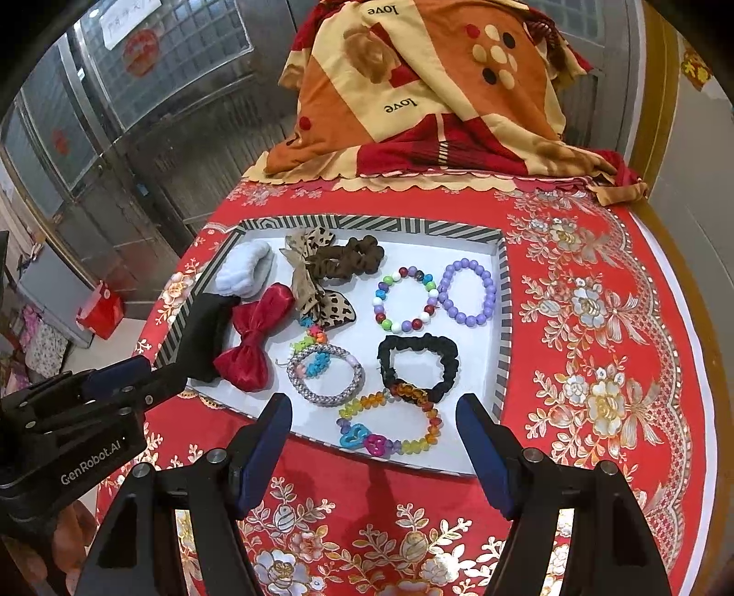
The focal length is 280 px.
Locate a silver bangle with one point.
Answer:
[326, 376]

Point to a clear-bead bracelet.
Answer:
(390,429)

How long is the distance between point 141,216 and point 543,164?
1345 mm

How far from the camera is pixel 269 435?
8.6 centimetres

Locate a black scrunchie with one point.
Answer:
(419,364)

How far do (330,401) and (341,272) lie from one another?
0.123 meters

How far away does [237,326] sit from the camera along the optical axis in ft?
0.855

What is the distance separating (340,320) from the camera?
25.2cm

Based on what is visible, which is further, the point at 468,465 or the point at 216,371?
the point at 216,371

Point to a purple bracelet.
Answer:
[467,293]

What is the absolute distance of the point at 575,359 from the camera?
206 mm

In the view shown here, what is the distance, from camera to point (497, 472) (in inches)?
2.68

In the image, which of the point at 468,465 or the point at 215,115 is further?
the point at 215,115

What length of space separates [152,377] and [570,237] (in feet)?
1.409

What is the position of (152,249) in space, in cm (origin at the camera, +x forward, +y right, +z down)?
(103.6, -105.8, -36.8)

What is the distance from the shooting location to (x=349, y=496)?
0.185 metres

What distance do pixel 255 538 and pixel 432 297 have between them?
0.266 meters

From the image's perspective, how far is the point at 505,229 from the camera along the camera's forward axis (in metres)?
0.301

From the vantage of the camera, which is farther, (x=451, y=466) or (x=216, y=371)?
(x=216, y=371)

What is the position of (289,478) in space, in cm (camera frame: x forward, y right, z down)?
(19.7, -6.5, 12.3)

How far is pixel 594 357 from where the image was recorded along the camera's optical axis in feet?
0.662

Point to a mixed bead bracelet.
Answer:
[405, 300]
